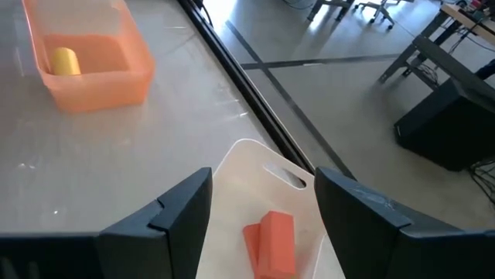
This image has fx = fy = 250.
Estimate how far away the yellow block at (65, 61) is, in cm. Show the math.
True span ≈ 3.2 cm
Edge pixels: (51, 61), (77, 61)
Span in the image = 77 − 51 = 26 px
Distance from the camera = focal length × true span ÷ span in the image = 250 × 3.2 ÷ 26 = 30.8 cm
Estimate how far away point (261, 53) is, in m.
2.123
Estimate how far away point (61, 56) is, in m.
0.328
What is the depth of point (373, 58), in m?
2.913
